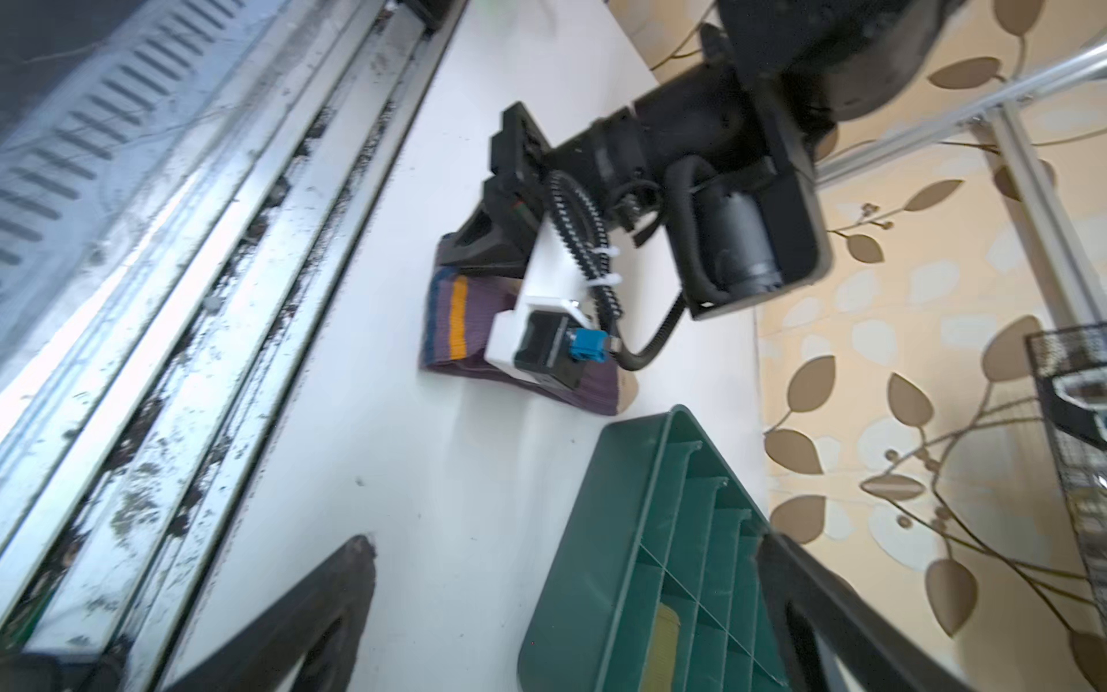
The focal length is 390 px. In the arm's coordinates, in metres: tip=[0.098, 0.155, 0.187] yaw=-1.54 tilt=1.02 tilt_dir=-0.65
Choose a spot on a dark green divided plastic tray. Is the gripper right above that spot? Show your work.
Dark green divided plastic tray: at (666, 527)
Spot straight below the gripper: (328, 497)
Error right in the image ≈ 0.245 m
Error up in the image ≈ -0.039 m
Image right, in the arm's axes = (cos(yaw), sin(yaw)) = (cos(-1.54), sin(-1.54)) = (0.031, -1.000)
Image up, in the arm's axes = (-sin(yaw), cos(yaw)) = (1.000, 0.031)
Move = error right × image right + error up × image up = 0.245 × (0.031, -1.000) + (-0.039) × (1.000, 0.031) = (-0.031, -0.246) m
Goal = tip + move = (0.098, 0.155) + (-0.031, -0.246) = (0.067, -0.091) m
Length of the move = √((-0.031)² + (-0.246)²) = 0.248 m
Lined up (within 0.02 m)? 0.248 ≥ 0.02, so no
